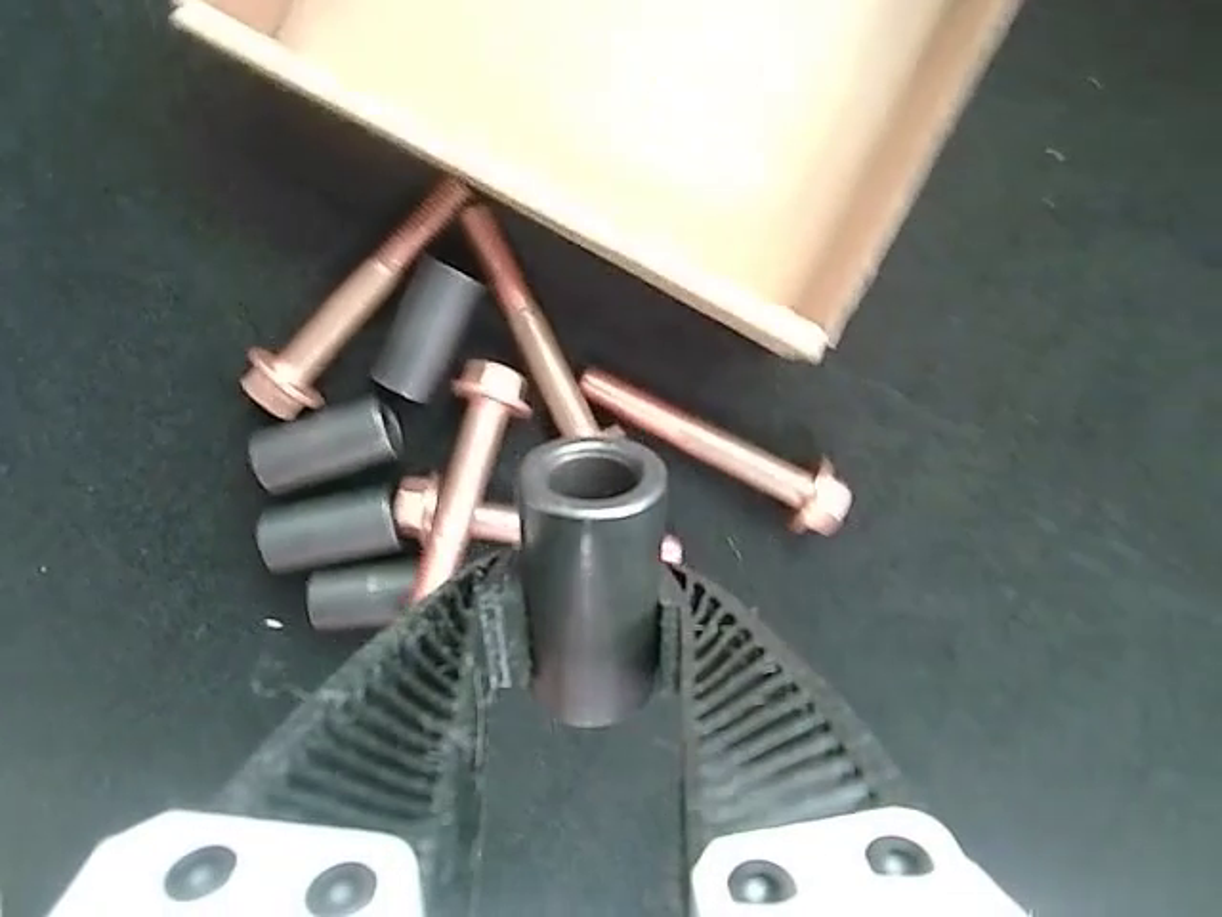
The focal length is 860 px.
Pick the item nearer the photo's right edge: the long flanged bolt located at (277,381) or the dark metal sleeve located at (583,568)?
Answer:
the dark metal sleeve
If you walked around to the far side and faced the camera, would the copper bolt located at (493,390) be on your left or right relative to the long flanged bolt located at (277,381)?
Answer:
left
